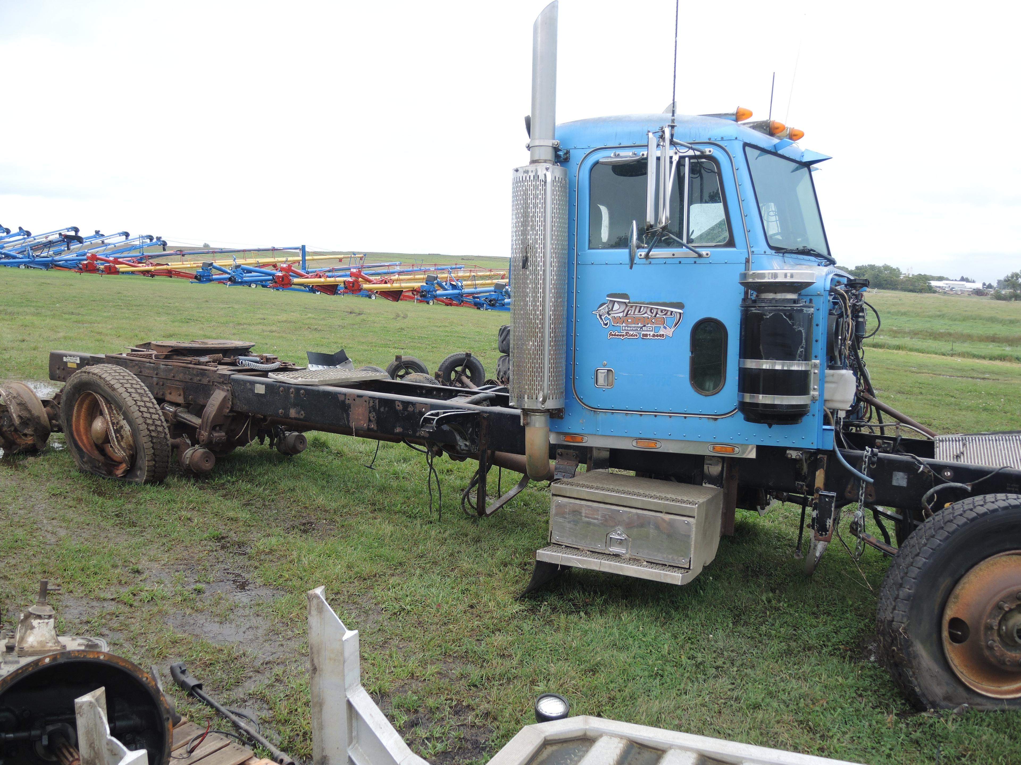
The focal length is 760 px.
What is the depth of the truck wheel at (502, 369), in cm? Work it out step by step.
Opposite edges: (504, 353), (503, 384)
Real size ~ 35.2 cm
Apparent size = sqrt((504 - 503)**2 + (384 - 353)**2) = 31 px
Distance = focal length * real size / apparent size = 760 * 35.2 / 31 = 863.0 cm
